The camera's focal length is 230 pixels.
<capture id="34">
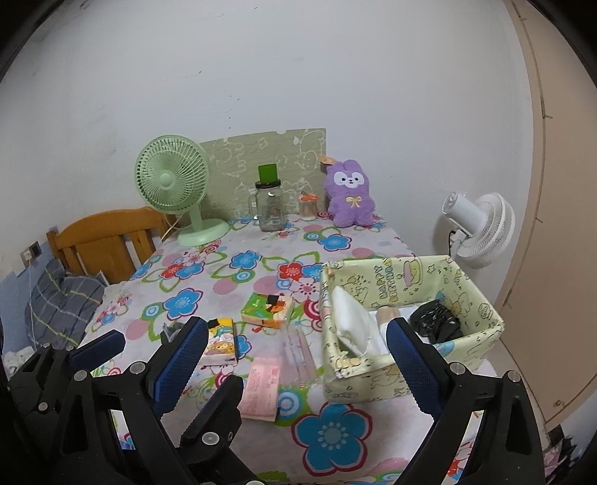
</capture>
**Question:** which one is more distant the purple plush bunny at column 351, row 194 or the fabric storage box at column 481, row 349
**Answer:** the purple plush bunny

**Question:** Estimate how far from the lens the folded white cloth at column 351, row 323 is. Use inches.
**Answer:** 8.9 inches

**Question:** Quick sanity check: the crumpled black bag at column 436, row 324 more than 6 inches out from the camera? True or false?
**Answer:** true

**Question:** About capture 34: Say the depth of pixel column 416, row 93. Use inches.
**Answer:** 22.4 inches

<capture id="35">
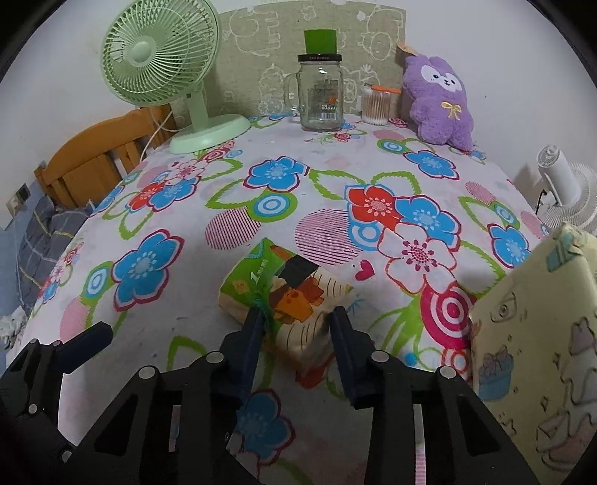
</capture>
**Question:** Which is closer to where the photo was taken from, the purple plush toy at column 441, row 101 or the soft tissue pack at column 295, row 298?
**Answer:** the soft tissue pack

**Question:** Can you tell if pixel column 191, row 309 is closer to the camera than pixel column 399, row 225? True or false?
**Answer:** true

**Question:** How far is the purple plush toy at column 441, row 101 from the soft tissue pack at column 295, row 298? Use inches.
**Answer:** 16.6 inches

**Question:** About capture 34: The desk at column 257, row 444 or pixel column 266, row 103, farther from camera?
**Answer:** pixel column 266, row 103

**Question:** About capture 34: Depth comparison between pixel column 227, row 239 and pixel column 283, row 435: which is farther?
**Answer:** pixel column 227, row 239

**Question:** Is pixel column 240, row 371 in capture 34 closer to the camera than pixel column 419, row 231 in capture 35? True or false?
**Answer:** false

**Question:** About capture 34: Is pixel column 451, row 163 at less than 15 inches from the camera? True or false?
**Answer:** false

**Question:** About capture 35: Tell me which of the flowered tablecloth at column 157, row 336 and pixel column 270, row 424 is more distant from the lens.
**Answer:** the flowered tablecloth at column 157, row 336

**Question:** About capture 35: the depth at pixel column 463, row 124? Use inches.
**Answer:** 11.2 inches

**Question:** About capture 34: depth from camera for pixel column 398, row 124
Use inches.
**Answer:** 24.9 inches

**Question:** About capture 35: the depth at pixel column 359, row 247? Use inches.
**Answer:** 7.0 inches

